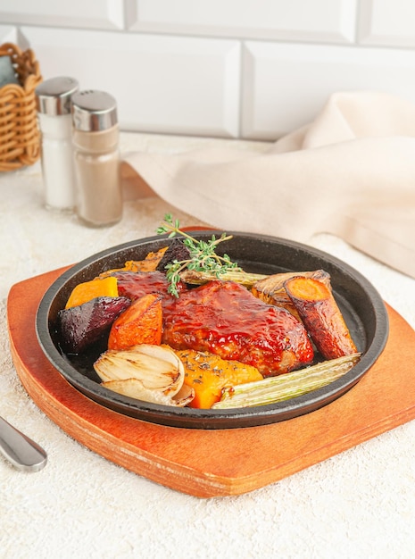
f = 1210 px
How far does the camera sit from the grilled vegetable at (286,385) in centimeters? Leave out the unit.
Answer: 69.9
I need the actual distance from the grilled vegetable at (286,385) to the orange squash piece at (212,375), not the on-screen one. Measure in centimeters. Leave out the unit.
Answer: 4.5
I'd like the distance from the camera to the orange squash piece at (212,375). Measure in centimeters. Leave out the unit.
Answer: 68.8
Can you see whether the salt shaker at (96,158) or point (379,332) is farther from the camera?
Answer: salt shaker at (96,158)
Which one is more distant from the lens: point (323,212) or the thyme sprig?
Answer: point (323,212)
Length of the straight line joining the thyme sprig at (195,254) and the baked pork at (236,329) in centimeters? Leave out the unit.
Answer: 7.8
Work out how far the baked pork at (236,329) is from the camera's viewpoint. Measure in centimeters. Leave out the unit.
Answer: 70.9
